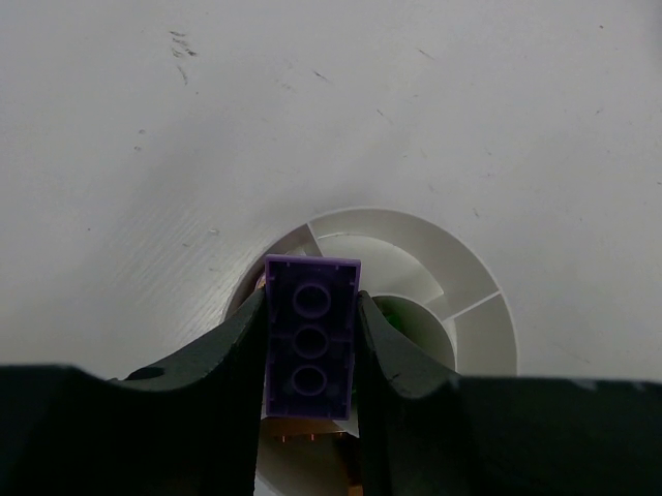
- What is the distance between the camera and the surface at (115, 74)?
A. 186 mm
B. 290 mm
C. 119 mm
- B
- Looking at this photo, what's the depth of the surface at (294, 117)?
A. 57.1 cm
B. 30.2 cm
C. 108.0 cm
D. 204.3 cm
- B
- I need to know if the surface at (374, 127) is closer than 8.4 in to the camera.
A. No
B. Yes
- A
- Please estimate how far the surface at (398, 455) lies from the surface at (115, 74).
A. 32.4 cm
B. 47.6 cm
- A
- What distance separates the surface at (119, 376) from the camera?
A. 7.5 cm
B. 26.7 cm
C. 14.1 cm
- B
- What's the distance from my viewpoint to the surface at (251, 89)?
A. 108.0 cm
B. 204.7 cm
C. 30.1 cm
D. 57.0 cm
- C
